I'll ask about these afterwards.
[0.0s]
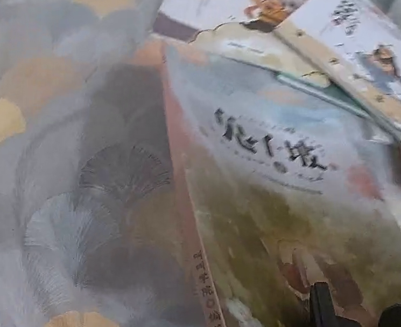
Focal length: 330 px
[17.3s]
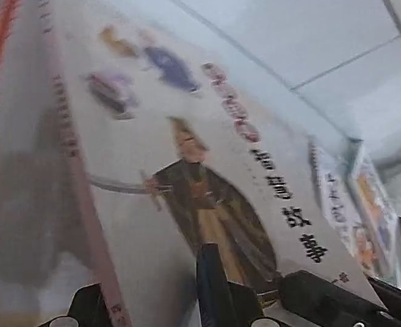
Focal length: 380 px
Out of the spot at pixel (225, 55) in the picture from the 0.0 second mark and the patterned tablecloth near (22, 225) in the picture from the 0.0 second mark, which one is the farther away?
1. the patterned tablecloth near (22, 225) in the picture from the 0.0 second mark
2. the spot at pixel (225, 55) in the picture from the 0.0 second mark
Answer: 2.
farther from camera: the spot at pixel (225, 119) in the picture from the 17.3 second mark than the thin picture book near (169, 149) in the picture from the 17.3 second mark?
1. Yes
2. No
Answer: 1.
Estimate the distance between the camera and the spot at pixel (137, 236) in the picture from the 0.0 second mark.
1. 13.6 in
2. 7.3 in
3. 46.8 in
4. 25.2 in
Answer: 2.
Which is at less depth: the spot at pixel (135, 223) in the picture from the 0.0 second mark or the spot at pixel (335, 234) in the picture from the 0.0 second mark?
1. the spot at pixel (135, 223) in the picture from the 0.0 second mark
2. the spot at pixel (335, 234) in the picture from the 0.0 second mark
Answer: 2.
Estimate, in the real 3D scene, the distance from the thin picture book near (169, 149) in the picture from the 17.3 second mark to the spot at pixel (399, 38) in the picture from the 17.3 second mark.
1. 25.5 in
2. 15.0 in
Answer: 2.
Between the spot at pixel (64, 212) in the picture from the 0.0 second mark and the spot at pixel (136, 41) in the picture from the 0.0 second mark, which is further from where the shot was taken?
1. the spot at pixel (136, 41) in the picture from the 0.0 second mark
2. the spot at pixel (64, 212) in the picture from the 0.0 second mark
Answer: 1.
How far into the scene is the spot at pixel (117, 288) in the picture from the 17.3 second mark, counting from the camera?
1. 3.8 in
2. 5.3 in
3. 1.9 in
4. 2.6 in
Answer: 1.
